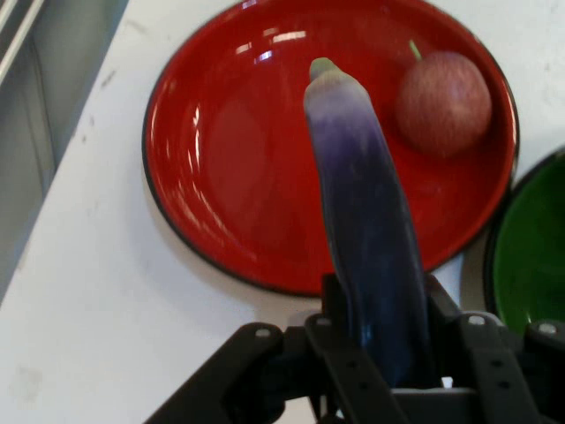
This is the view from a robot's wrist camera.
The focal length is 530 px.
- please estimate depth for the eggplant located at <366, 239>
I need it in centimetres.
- 15.5cm
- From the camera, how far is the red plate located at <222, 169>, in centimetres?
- 38.1cm
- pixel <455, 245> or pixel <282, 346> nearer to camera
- pixel <282, 346>
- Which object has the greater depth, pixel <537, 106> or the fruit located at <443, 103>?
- pixel <537, 106>
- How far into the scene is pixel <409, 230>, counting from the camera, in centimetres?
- 15.7cm
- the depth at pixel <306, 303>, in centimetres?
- 34.0cm
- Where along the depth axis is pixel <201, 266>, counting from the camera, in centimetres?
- 35.5cm
